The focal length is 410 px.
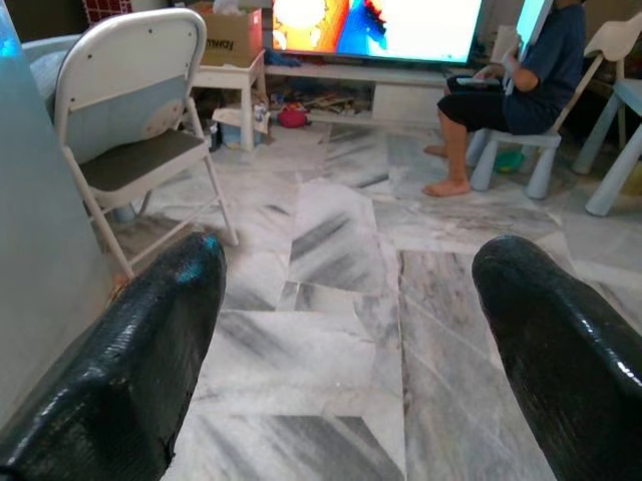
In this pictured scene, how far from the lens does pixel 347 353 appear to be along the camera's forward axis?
1066mm

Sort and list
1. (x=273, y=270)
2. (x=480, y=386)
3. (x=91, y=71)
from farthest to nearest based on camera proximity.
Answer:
1. (x=273, y=270)
2. (x=480, y=386)
3. (x=91, y=71)

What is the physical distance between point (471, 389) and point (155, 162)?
38.42 inches

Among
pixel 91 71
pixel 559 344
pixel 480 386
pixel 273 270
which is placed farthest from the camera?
pixel 273 270

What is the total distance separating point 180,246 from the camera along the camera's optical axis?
0.299 feet

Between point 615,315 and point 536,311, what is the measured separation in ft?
0.042

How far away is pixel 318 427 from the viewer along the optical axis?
90.3 cm

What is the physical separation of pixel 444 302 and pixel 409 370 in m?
0.295

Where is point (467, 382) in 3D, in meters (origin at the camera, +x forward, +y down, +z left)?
(1.018, 0.368, -0.367)

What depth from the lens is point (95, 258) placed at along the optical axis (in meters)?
0.838

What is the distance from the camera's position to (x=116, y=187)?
931mm

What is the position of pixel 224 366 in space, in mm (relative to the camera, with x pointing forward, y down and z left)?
(1014, 326, 242)

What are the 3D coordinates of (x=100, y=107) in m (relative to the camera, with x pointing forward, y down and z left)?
(0.884, -0.279, 0.481)

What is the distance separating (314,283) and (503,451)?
2.156 ft

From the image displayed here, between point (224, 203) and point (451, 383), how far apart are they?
2.798 ft

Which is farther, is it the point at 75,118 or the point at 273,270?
the point at 273,270

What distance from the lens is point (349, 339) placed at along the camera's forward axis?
1103 mm

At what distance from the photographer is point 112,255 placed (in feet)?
3.166

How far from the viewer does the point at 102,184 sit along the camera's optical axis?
0.934 metres

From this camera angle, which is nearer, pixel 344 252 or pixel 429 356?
pixel 429 356

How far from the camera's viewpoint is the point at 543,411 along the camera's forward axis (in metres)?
0.076

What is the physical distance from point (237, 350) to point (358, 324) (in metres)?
0.341

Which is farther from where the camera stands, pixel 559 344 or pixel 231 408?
pixel 231 408
